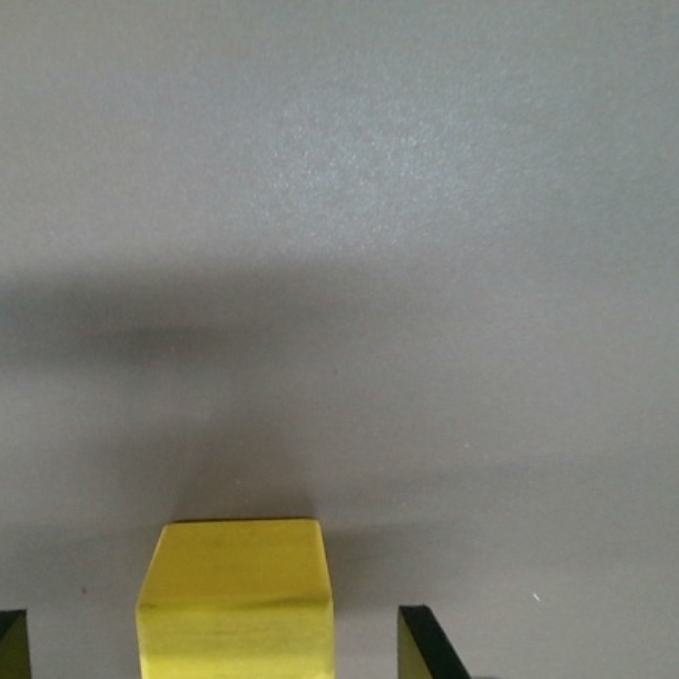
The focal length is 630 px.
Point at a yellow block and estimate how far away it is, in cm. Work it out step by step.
Location: (237, 661)
Endpoints: (138, 644), (334, 639)
Size in pixels = sqrt((334 - 138)^2 + (644 - 639)^2) = 196 px
Physical size: about 5.1 cm
Depth = focal length * physical size / size in pixels = 630 * 5.1 / 196 = 16.4 cm
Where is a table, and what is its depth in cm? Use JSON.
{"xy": [251, 193], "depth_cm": 17.9}
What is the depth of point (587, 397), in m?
0.191
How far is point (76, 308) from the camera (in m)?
0.188
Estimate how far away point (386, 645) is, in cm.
21.3
